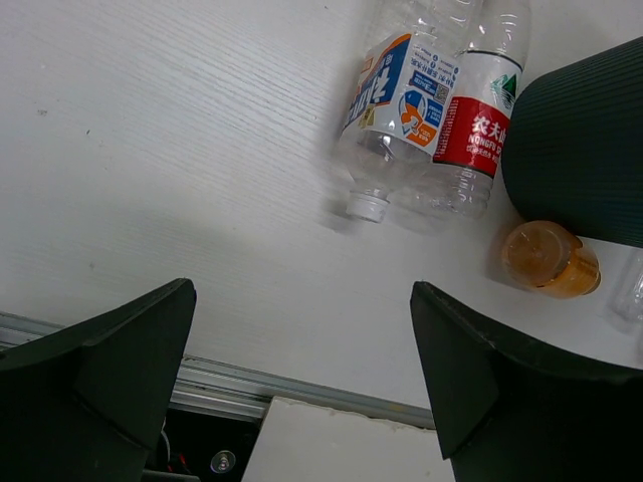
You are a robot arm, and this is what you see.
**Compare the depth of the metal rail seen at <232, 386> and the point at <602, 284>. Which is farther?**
point at <602, 284>

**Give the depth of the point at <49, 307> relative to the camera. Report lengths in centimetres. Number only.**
27.1

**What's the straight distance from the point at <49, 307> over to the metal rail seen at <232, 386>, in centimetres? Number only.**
14.7

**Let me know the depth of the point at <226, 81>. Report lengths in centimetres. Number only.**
29.1

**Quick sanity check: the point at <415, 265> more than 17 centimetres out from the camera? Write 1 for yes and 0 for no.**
1

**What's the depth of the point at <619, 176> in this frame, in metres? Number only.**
0.285

